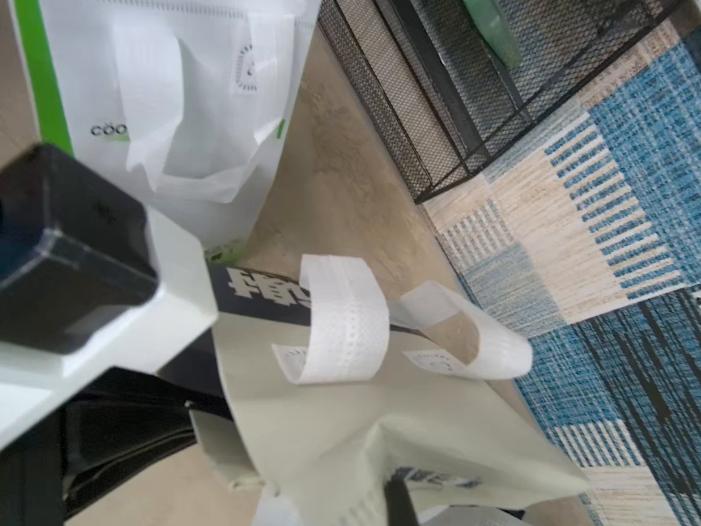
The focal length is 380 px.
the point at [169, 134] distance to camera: 198 mm
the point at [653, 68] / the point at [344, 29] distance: 400 mm
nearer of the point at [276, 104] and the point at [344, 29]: the point at [276, 104]
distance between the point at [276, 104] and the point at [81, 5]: 95 mm
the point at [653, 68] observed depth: 364 mm
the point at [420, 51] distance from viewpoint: 540 mm
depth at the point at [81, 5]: 164 mm
